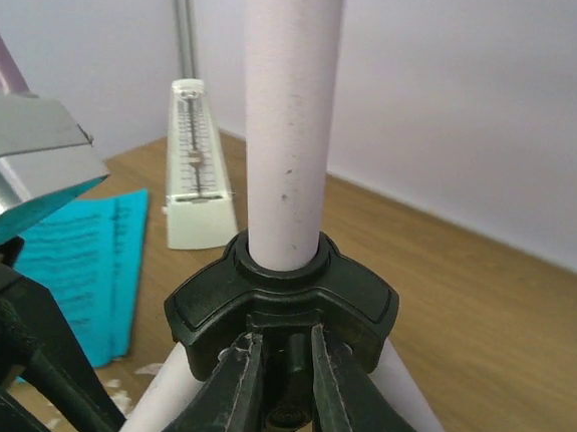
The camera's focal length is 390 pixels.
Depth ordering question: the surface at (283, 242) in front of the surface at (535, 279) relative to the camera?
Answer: Yes
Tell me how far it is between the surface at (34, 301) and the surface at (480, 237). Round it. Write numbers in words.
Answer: Fifty-six centimetres
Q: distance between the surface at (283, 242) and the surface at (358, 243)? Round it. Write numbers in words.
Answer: Forty-five centimetres
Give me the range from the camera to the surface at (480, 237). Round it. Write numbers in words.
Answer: Fifty-six centimetres
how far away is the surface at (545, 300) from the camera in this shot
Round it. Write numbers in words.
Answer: Forty-six centimetres
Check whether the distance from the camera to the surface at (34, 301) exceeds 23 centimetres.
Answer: No
